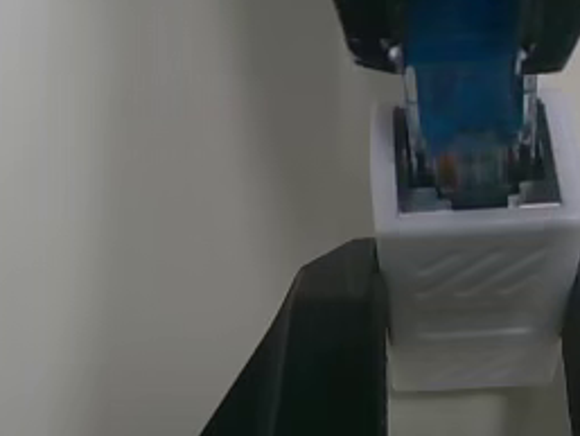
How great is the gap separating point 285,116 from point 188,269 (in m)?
0.03

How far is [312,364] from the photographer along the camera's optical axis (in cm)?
7.2

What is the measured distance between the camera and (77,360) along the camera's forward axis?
121mm

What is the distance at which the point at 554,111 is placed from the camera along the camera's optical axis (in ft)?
0.26

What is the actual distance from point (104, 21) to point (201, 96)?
0.02 metres

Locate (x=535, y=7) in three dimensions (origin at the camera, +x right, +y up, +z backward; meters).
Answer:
(0.018, 0.016, -0.065)

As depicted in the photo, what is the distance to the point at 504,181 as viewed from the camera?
0.08 metres

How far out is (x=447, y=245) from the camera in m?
0.08

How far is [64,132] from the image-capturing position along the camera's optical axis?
133mm

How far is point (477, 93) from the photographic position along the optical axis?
0.07 m

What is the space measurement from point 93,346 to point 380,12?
2.77 inches

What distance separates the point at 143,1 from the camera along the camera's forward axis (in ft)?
0.46

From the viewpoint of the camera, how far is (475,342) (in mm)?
94

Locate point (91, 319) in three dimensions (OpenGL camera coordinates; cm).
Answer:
(-2.6, -1.3, -12.2)

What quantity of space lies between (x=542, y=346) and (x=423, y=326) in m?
0.01

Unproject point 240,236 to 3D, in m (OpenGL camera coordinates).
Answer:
(-0.006, -0.002, -0.123)
